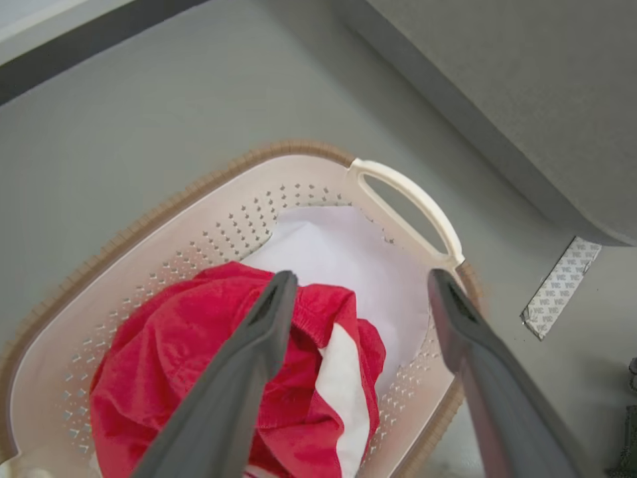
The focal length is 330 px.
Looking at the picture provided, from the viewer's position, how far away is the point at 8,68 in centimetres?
39.2

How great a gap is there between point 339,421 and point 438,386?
83 millimetres

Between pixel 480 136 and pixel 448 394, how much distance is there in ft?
0.966

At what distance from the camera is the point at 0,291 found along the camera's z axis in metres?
0.358

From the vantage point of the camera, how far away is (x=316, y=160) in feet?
0.876

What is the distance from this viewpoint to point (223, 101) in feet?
1.514

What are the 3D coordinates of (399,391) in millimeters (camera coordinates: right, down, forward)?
(74, 140, 284)

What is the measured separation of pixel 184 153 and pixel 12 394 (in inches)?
12.06

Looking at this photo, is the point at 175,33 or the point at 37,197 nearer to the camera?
the point at 37,197

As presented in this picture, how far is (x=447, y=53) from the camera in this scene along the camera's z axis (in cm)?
32.9

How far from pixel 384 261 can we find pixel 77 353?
0.841ft

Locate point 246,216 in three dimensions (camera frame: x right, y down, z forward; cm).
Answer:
(-6.4, -2.0, 30.2)

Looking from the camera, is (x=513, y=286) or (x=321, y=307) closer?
(x=321, y=307)

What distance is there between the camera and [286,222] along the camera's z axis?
1.138ft

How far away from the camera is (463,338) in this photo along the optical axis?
7.3 cm

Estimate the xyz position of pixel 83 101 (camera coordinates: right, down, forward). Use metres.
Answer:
(-0.299, -0.175, 0.443)

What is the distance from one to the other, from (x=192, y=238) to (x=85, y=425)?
0.152 meters

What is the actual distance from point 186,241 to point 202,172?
0.595ft

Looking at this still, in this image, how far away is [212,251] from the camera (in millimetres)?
299

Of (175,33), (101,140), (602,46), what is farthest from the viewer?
(175,33)

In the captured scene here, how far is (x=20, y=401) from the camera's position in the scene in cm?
20.0

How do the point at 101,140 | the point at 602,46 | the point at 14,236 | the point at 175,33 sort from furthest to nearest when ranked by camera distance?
the point at 175,33
the point at 101,140
the point at 14,236
the point at 602,46

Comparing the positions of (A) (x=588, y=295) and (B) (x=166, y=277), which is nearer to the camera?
(B) (x=166, y=277)
